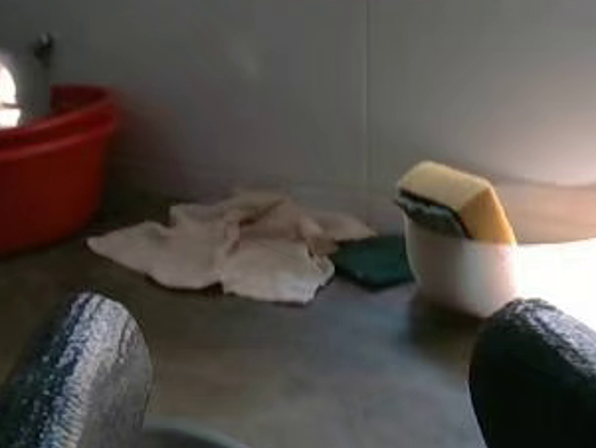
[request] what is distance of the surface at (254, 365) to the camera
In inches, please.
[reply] 17.3 in
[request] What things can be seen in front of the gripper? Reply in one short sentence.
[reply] There is a red tub, a crumpled pale cloth, a dark green pad, and a yellow sponge in a whitish holder.
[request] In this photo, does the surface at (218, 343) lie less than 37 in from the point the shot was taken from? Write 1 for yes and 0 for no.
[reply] 1
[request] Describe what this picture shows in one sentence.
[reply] Two dark gripper fingers point toward a grey surface holding a crumpled cloth, a green pad and a yellow sponge in a pale holder, with a red tub at the left and a plain wall behind.
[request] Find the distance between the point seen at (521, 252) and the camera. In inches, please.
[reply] 17.4 in
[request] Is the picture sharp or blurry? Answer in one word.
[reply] Blurry
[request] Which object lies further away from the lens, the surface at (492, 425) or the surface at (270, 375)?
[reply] the surface at (270, 375)
